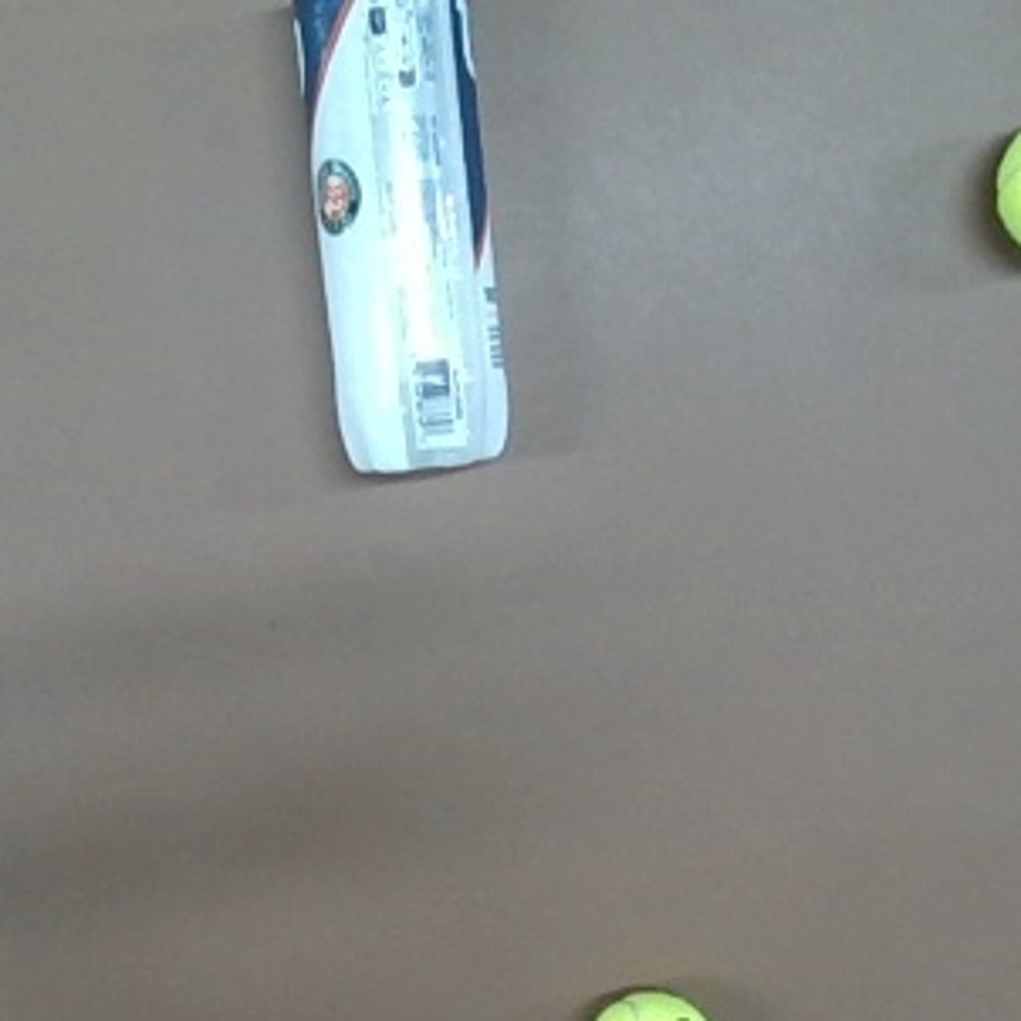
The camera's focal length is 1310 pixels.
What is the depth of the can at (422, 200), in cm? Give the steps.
Real size ~ 7.3 cm
Edge pixels: (312, 212), (484, 194)
Size in pixels = sqrt((484 - 312)**2 + (212 - 194)**2) = 173 px
Depth = focal length * real size / size in pixels = 1310 * 7.3 / 173 = 55.3 cm
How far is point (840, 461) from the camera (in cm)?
62.5
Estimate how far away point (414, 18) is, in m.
0.522
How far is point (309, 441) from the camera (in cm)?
62.8
